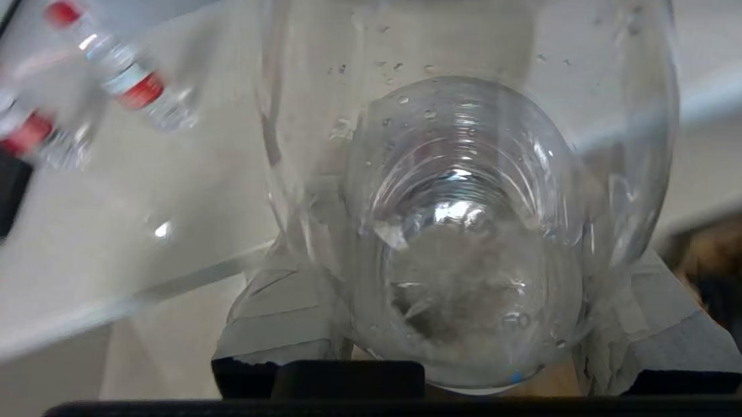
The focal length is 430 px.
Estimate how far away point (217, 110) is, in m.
0.652
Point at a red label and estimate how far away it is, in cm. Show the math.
Location: (147, 91)
Endpoints: (126, 106), (161, 80)
Size in the image = √((161 - 126)² + (106 - 80)²) = 44 px
True size ≈ 5.8 cm
Depth = focal length × true size / size in the image = 430 × 5.8 / 44 = 56.7 cm
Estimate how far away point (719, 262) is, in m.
0.902
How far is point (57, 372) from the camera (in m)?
1.244
